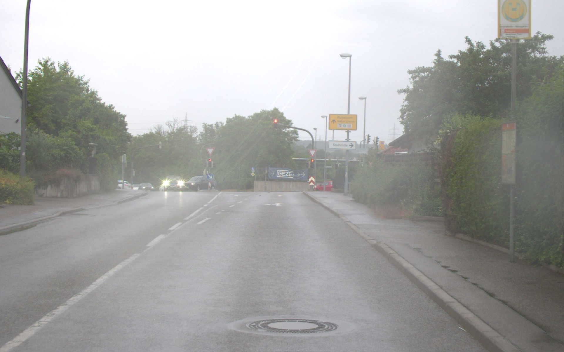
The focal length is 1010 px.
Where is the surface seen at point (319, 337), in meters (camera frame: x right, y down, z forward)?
(0.34, 1.41, 8.62)

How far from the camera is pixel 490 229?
16523 millimetres

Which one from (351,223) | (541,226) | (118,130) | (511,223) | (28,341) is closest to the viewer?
(28,341)

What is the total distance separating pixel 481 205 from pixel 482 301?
23.6ft

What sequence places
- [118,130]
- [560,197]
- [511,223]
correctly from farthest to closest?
[118,130]
[511,223]
[560,197]

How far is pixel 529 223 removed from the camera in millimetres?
14435

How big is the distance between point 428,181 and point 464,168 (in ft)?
31.9

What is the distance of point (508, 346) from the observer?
787cm

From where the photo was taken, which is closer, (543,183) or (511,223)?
(543,183)

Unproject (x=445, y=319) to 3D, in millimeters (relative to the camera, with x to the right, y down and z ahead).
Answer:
(1587, 1405, 9672)

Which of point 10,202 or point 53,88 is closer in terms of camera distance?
point 10,202

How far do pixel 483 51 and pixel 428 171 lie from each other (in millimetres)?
4079

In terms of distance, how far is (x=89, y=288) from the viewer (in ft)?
38.8

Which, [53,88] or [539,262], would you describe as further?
[53,88]

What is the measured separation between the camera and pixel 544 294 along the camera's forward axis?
423 inches

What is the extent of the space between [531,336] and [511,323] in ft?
2.05

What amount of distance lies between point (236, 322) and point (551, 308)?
120 inches

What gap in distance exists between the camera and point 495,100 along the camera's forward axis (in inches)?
1071

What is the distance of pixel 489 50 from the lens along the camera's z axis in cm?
2779

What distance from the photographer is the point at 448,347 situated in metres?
8.28

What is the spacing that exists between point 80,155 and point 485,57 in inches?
848

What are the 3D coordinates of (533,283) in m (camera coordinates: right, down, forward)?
(2.90, 1.26, 11.52)

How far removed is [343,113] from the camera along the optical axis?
5664cm
